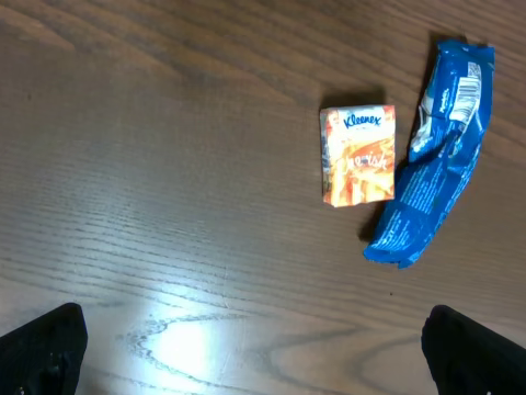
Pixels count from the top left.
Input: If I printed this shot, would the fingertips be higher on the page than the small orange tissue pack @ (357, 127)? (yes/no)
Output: No.
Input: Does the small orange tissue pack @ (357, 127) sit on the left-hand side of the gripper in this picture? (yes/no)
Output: No.
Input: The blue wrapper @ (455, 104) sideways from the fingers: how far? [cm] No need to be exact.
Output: Right by 16 cm.
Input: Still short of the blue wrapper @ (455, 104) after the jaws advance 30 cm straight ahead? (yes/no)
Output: No.
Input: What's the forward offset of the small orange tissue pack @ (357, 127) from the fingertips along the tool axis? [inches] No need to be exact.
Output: 7 in.
